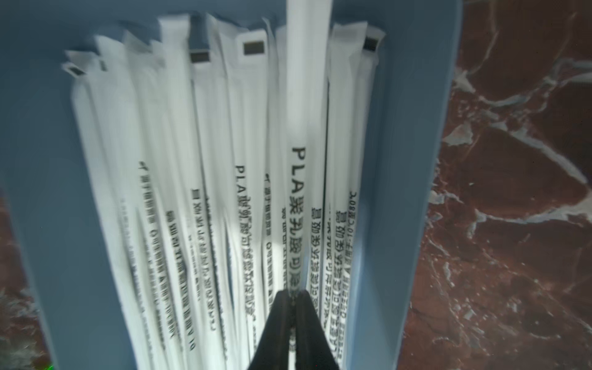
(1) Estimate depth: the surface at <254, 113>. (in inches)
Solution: 4.0 in
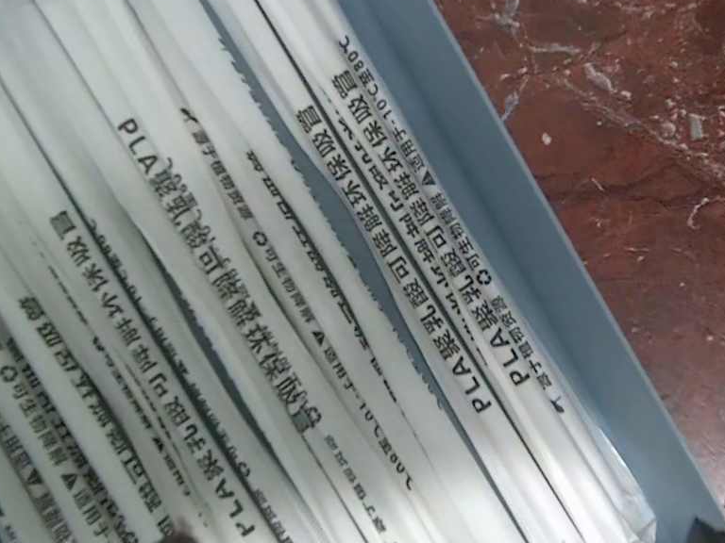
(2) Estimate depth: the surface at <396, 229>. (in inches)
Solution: 6.8 in
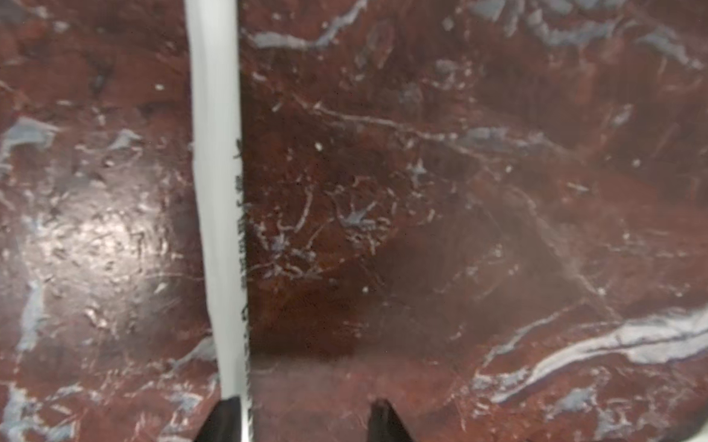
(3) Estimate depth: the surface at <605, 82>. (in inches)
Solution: 4.1 in
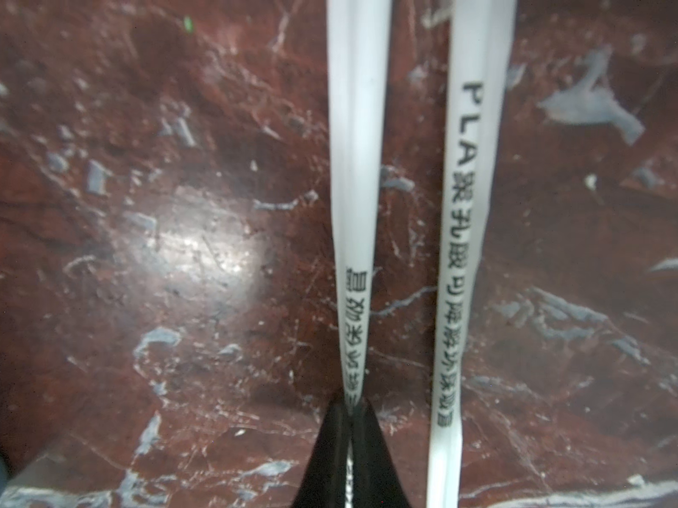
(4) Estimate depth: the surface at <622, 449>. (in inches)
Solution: 4.3 in
